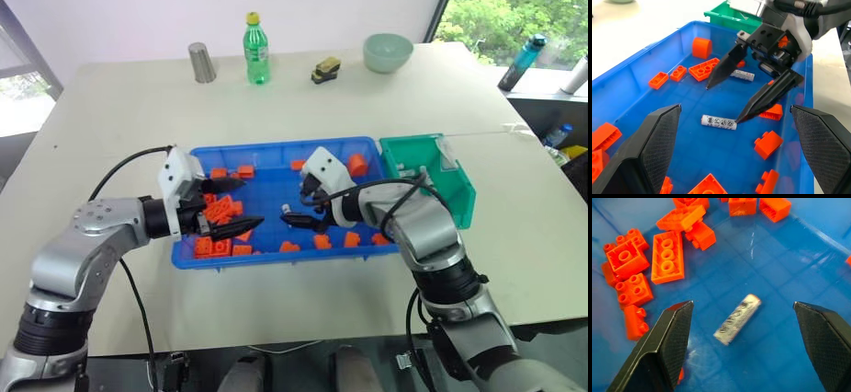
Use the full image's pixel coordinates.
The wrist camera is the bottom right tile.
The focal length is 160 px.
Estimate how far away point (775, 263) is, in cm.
16.9
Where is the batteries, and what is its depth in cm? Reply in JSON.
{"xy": [737, 318], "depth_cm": 13.8}
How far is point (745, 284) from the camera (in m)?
0.163
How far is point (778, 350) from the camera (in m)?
0.131
